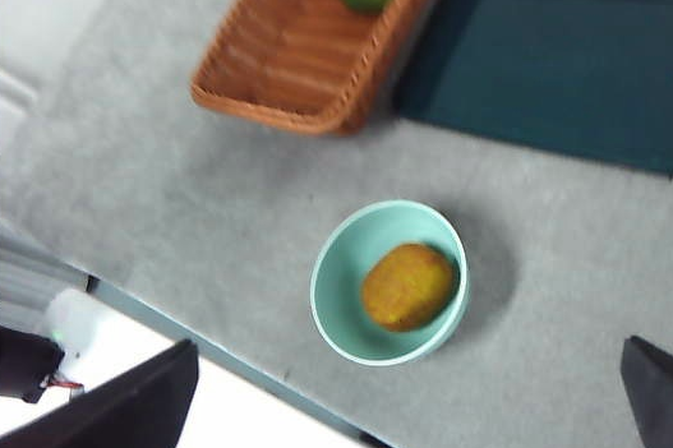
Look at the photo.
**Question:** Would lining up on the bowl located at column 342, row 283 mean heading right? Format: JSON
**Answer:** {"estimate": false}

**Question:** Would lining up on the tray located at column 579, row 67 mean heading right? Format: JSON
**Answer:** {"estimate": true}

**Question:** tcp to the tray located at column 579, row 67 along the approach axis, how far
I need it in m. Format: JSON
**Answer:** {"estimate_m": 0.376}

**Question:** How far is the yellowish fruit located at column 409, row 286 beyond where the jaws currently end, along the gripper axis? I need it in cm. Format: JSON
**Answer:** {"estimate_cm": 26.2}

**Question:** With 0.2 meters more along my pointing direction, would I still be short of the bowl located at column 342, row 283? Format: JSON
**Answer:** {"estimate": true}

